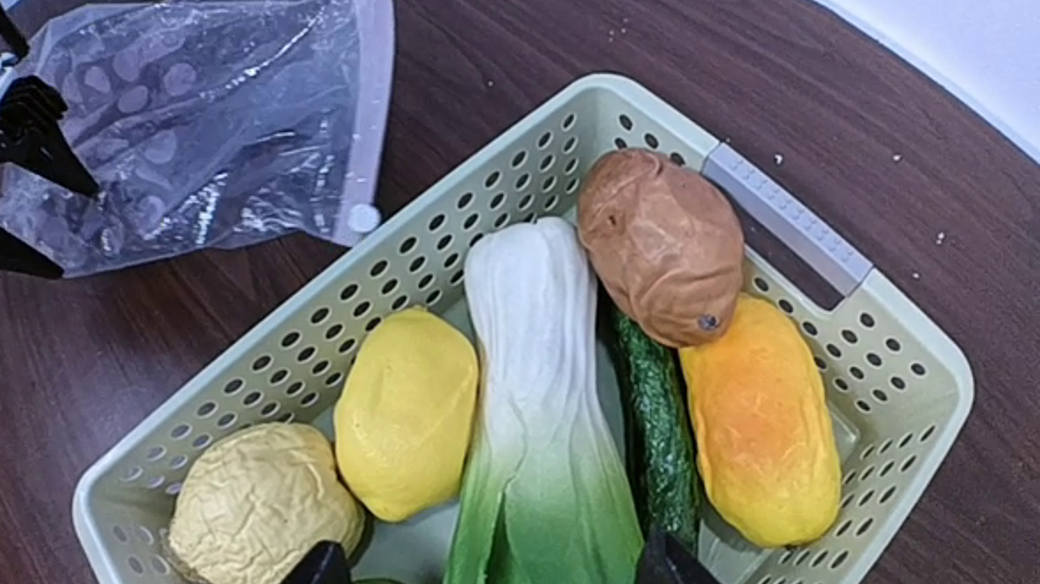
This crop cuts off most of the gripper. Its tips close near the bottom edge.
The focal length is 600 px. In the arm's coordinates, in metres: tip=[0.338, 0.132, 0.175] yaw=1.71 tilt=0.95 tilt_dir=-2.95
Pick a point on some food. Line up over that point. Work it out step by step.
Food: pixel (661, 233)
Where the gripper would land: (516, 568)
Offset right in the image ≈ 0.055 m
Offset up in the image ≈ 0.108 m
Image right, in the arm's axes = (cos(yaw), sin(yaw)) = (cos(1.71), sin(1.71)) = (-0.139, 0.990)
Image up, in the arm's axes = (-sin(yaw), cos(yaw)) = (-0.990, -0.139)
Move = offset right · image right + offset up · image up = 0.055 · (-0.139, 0.990) + 0.108 · (-0.990, -0.139) = (-0.115, 0.039) m
Target = tip + move = (0.338, 0.132) + (-0.115, 0.039) = (0.223, 0.171) m
Distance to move = √((-0.115)² + 0.039²) = 0.121 m
Lined up already (within 0.02 m)? 0.121 ≥ 0.02, so no
